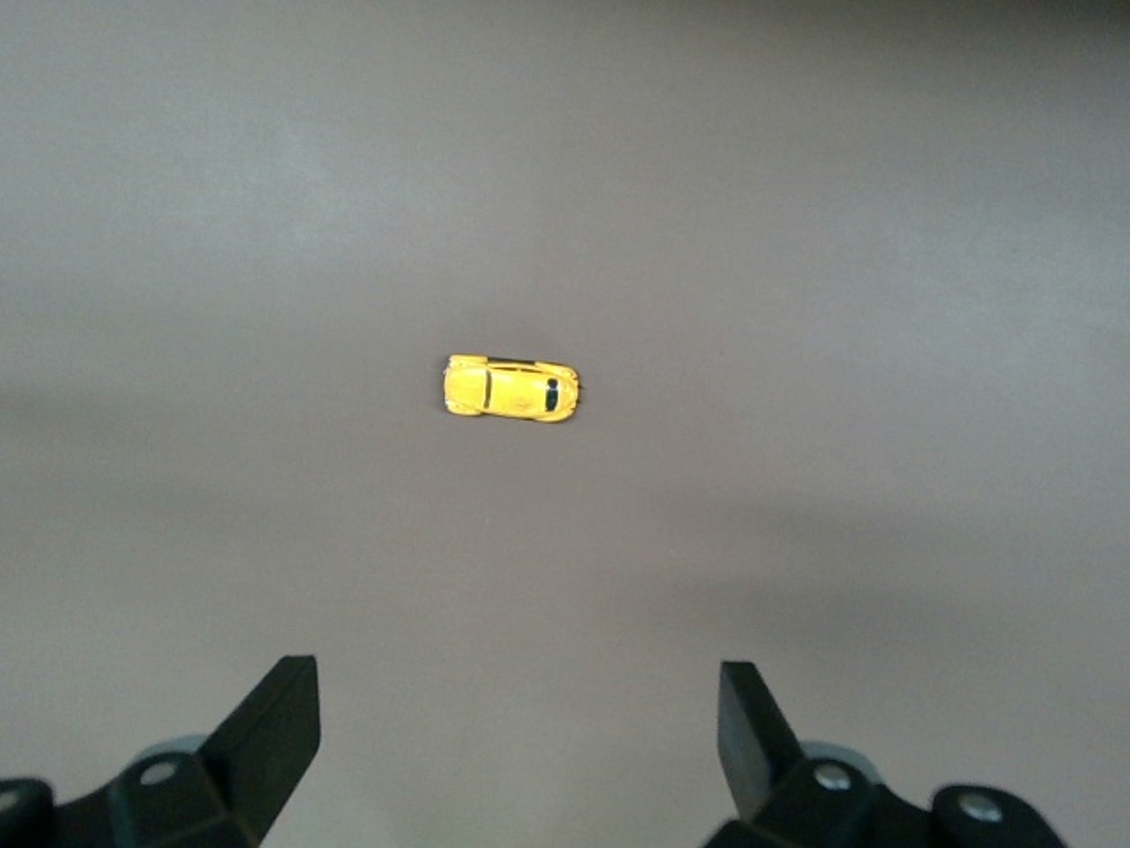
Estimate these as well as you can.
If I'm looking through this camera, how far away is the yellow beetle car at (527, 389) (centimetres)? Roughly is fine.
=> 53 cm
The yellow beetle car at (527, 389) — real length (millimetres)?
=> 105 mm
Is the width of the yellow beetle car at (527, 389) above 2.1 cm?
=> yes
